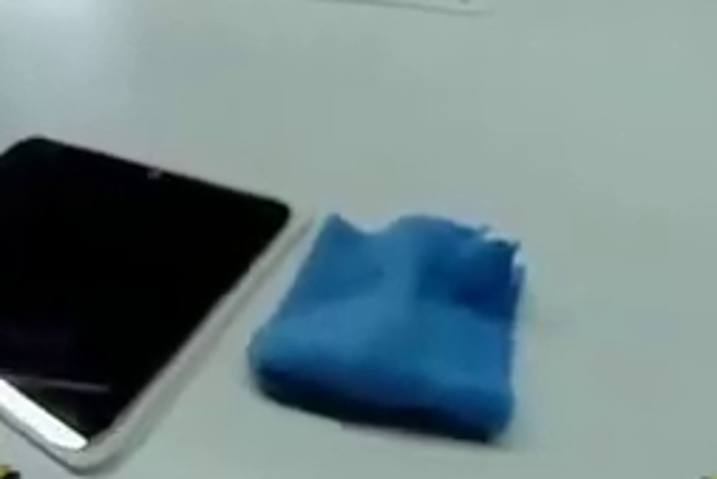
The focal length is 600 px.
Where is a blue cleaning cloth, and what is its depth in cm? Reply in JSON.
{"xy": [392, 330], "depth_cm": 20.5}
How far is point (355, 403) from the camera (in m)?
0.208
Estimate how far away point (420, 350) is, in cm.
20.0
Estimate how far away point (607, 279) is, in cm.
24.5
